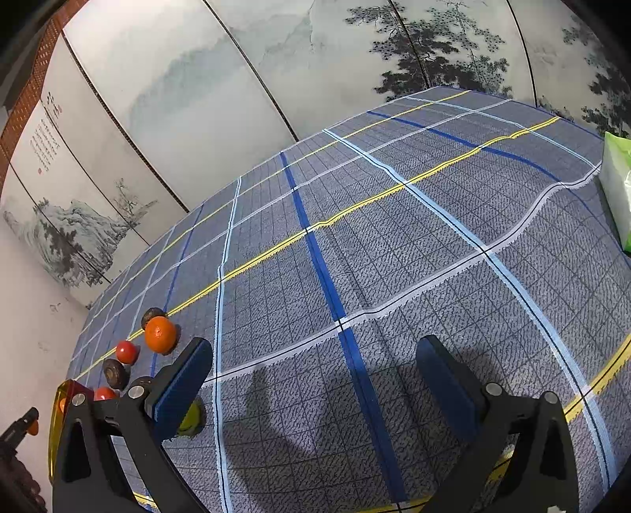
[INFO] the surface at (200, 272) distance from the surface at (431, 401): 11.1 inches
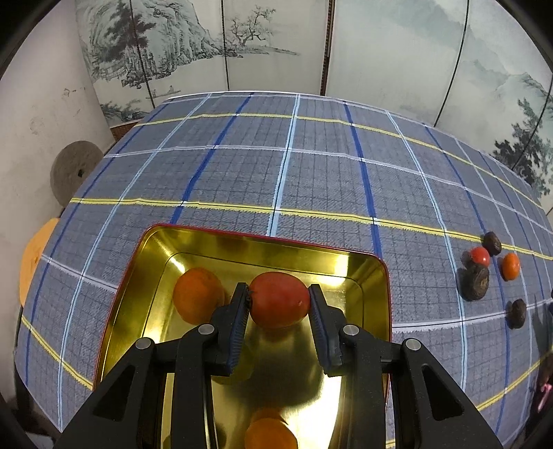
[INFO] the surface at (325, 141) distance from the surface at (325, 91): 21.9 inches
